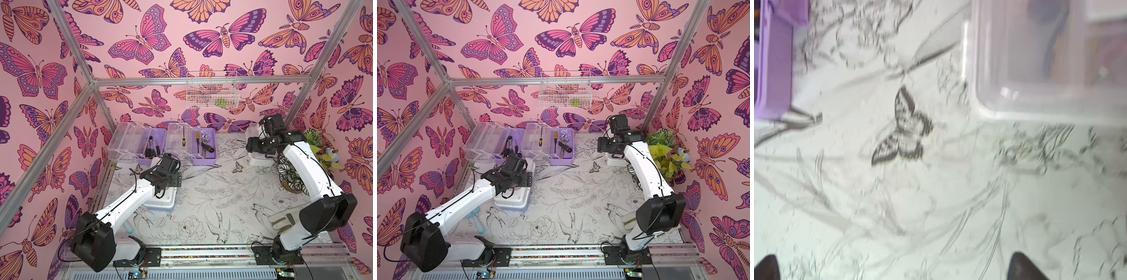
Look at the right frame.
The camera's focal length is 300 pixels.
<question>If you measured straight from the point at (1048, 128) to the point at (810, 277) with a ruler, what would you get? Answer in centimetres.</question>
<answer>30.5 centimetres</answer>
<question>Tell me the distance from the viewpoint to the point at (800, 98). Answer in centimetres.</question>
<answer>33.4 centimetres</answer>
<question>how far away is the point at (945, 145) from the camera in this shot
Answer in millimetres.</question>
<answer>339 millimetres</answer>
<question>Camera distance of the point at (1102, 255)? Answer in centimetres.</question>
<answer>34.6 centimetres</answer>
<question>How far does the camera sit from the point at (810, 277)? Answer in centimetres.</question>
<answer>33.7 centimetres</answer>
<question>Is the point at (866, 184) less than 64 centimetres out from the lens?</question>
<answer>Yes</answer>
